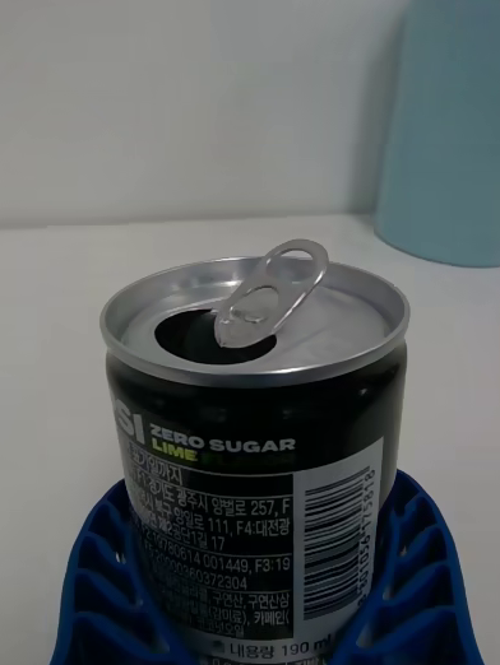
How far into the scene is the point at [14, 308], counting from the camera? Use cm.
roughly 35.5 cm
Is the separation between the point at [40, 316] and the camera under 50 cm? (Y/N)
Y
The point at [311, 45] is how far from the point at [480, 384]? Use cm.
roughly 34.6 cm
distance from the point at [348, 139] to the point at [14, 308]? Use cm.
roughly 35.9 cm
What distance is the point at [7, 203] from the camera at? Use cm.
roughly 46.8 cm
Where along the depth axis is the point at [348, 139], counting from the camera? Use cm.
roughly 50.8 cm
Which is closer to the camera if you compare the point at [311, 45] and the point at [480, 384]?
the point at [480, 384]
